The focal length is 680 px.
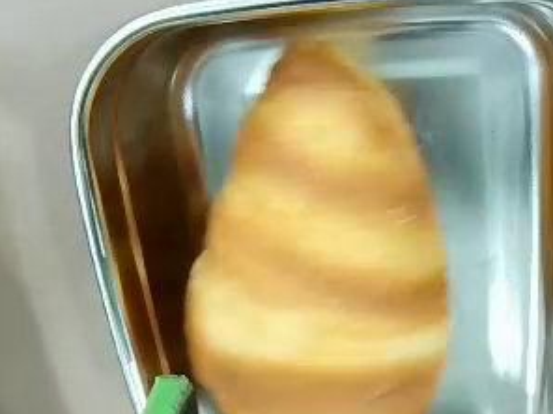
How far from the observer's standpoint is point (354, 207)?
0.133 meters

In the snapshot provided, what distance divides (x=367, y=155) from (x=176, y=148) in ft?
0.260

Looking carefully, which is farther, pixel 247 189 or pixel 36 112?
pixel 36 112

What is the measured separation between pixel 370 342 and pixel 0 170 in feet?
0.460

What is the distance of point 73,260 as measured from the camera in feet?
0.724

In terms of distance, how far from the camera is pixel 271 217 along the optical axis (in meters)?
0.136

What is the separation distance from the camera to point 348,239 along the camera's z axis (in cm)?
13.4

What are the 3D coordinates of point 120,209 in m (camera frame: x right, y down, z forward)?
(-0.038, 0.001, 0.162)

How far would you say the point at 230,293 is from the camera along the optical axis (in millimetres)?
141

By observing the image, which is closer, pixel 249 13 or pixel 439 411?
pixel 249 13

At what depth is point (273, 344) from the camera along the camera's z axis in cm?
13.9

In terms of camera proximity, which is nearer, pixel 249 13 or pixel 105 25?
pixel 249 13

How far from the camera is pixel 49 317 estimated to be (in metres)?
0.231

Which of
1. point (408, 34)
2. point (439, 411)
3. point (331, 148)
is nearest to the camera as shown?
point (331, 148)

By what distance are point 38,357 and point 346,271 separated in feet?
0.499

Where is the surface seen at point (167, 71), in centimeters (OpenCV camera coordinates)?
(-3.1, -3.7, 18.5)

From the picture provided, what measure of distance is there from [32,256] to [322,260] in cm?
12.8

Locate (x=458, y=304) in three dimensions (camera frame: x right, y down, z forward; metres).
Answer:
(0.057, 0.031, 0.207)

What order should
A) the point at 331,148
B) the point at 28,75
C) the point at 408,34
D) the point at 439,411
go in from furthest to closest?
the point at 439,411 → the point at 28,75 → the point at 408,34 → the point at 331,148

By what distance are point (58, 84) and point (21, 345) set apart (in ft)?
0.326

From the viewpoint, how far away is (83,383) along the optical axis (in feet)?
0.784

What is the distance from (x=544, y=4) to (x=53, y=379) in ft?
0.684

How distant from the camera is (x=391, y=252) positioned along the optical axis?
5.32 inches
